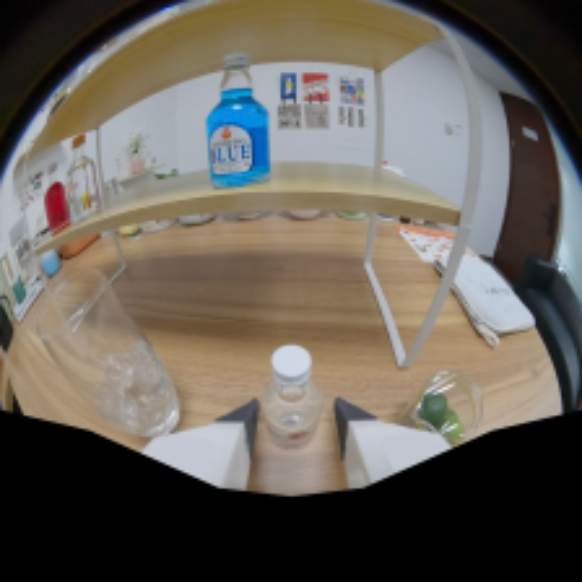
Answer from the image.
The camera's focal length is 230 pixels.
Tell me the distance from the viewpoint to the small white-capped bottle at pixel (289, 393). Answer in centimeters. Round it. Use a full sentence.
The small white-capped bottle at pixel (289, 393) appears at a camera distance of 10 centimeters.
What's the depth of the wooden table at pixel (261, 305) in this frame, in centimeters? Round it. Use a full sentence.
Seen from the camera, the wooden table at pixel (261, 305) lies at a depth of 28 centimeters.
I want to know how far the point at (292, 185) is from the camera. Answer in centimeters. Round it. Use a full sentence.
The distance from the camera to the point at (292, 185) is 12 centimeters.
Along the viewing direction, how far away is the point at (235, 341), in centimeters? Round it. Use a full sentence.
Looking through the camera, the point at (235, 341) is about 24 centimeters away.
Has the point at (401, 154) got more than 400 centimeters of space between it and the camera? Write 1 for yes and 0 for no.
0
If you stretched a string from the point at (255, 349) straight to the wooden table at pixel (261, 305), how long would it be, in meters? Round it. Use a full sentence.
The segment joining the point at (255, 349) and the wooden table at pixel (261, 305) has a length of 0.07 meters.
